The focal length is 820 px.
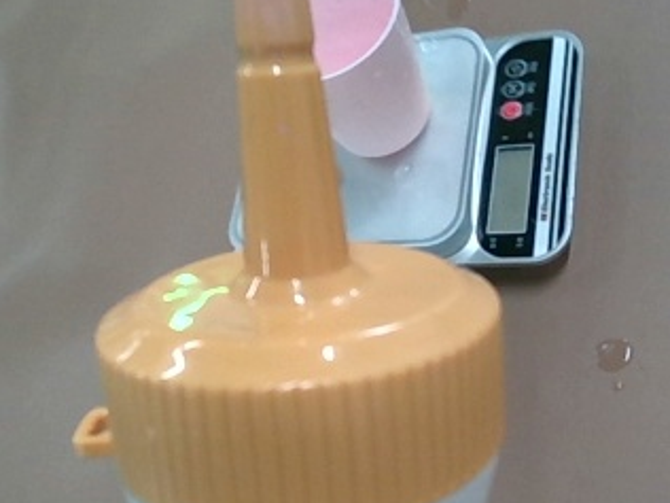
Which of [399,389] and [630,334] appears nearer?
[399,389]

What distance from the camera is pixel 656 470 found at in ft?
1.196

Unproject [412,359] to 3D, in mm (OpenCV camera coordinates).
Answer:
(8, 11, 85)

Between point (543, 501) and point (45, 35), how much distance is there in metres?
0.570

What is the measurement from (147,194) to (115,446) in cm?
51.1

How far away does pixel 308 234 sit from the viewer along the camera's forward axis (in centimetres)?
9.9

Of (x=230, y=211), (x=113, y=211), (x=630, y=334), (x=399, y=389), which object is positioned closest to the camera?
(x=399, y=389)

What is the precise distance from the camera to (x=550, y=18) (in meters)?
0.508

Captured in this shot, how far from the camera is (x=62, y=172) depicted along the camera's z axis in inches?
25.17

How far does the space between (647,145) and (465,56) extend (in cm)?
11.5

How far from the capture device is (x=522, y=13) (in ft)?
1.705

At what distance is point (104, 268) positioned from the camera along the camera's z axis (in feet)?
1.895

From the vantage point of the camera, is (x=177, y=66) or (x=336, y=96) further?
(x=177, y=66)

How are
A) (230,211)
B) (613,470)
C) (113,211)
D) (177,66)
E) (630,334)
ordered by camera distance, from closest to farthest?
(613,470), (630,334), (230,211), (113,211), (177,66)

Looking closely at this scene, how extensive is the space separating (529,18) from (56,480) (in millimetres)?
412

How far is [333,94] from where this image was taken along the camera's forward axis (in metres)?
0.403

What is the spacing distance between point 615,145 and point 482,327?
1.272 ft

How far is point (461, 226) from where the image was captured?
0.430 metres

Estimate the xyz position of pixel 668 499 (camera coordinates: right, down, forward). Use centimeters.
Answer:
(15.3, 11.4, 35.6)

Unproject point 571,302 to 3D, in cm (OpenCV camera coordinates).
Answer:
(12.4, 2.7, 42.0)

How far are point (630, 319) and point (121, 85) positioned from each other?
0.430m

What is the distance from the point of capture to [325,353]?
85 mm
